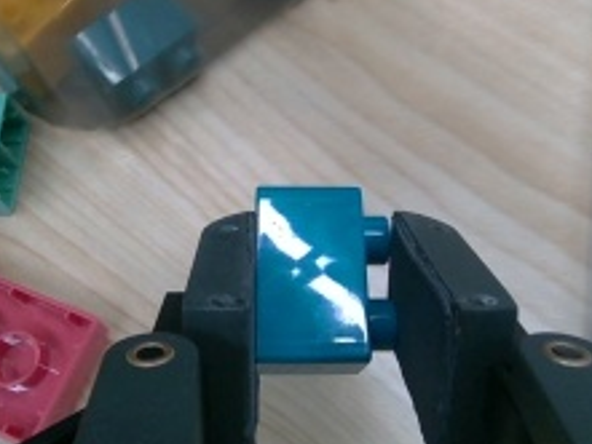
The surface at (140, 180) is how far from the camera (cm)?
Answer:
16.5
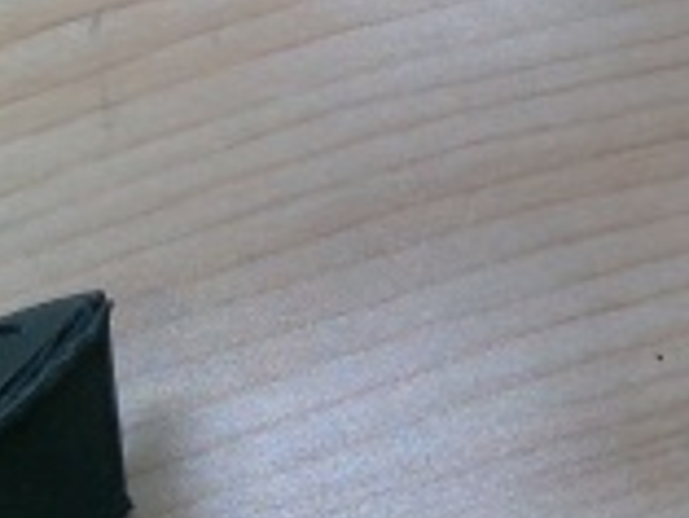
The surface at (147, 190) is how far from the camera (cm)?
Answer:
12.1
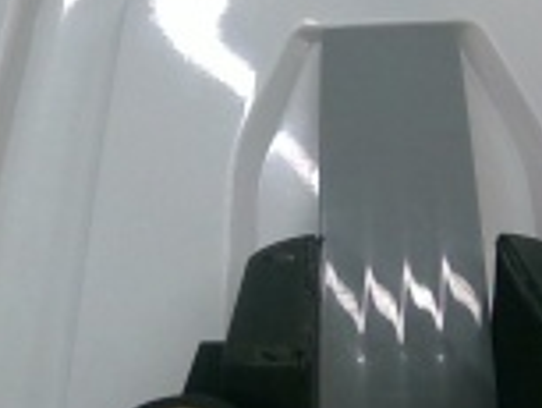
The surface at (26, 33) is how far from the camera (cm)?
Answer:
13.7
